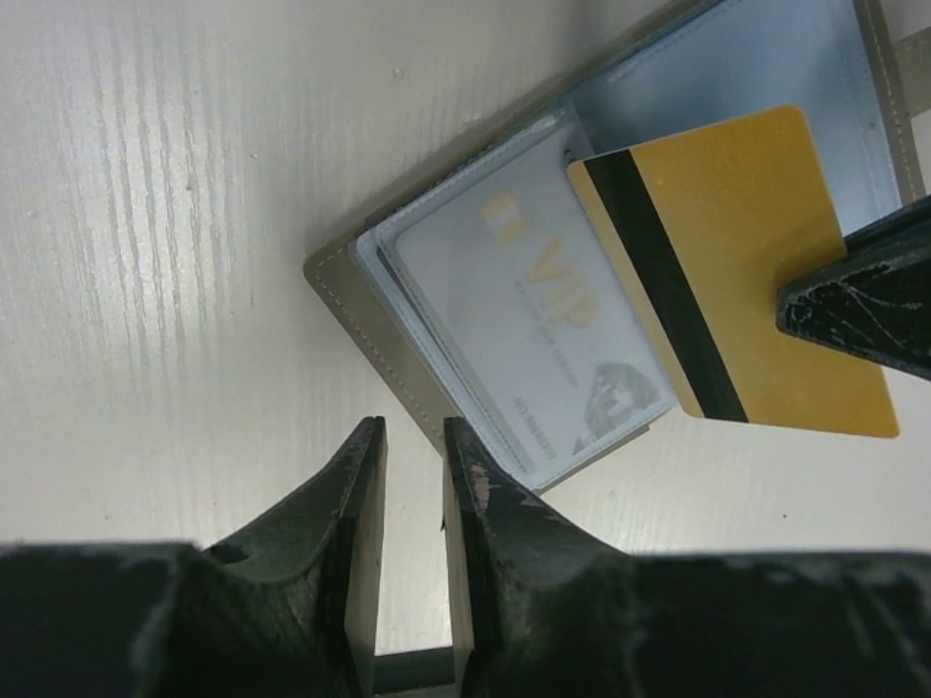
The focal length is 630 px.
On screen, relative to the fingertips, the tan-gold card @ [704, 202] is higher.
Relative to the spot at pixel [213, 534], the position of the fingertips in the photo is higher.
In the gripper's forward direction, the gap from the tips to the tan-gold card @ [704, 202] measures 2.6 centimeters.
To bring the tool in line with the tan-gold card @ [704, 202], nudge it right.
